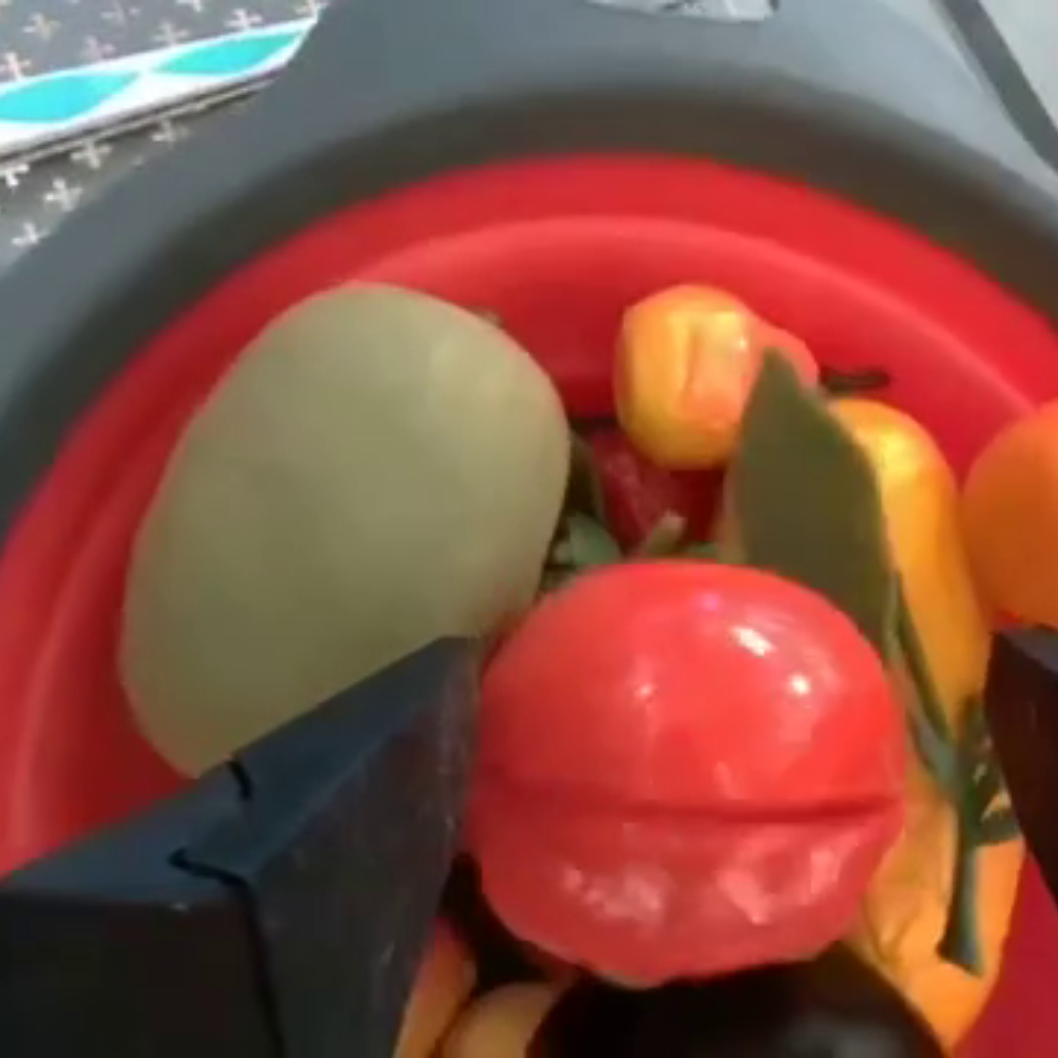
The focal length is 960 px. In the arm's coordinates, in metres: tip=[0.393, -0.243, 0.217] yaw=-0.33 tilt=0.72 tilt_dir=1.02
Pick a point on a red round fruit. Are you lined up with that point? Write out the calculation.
Red round fruit: at (686, 768)
Going straight down, the gripper lands at: (759, 686)
Offset right in the picture ≈ -0.009 m
Offset up in the picture ≈ -0.010 m
Picture right, in the arm's axes = (cos(yaw), sin(yaw)) = (cos(-0.33), sin(-0.33)) = (0.946, -0.324)
Picture up, in the arm's axes = (-sin(yaw), cos(yaw)) = (0.324, 0.946)
Move = offset right * picture right + offset up * picture up = -0.009 * (0.946, -0.324) + (-0.010) * (0.324, 0.946) = (-0.012, -0.007) m
New position = tip + move = (0.393, -0.243) + (-0.012, -0.007) = (0.381, -0.250) m
Distance to move = sqrt((-0.012)^2 + (-0.007)^2) = 0.014 m
Lined up (within 0.02 m)? 0.014 < 0.02, so yes
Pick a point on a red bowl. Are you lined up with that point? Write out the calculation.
Red bowl: at (54, 733)
Going straight down, the gripper lands at: (759, 686)
Offset right in the picture ≈ -0.084 m
Offset up in the picture ≈ -0.004 m
Picture right, in the arm's axes = (cos(yaw), sin(yaw)) = (cos(-0.33), sin(-0.33)) = (0.946, -0.324)
Picture up, in the arm's axes = (-sin(yaw), cos(yaw)) = (0.324, 0.946)
Move = offset right * picture right + offset up * picture up = -0.084 * (0.946, -0.324) + (-0.004) * (0.324, 0.946) = (-0.081, 0.023) m
New position = tip + move = (0.393, -0.243) + (-0.081, 0.023) = (0.312, -0.220) m
Distance to move = sqrt((-0.081)^2 + 0.023^2) = 0.084 m
Lined up (within 0.02 m)? 0.084 >= 0.02, so no
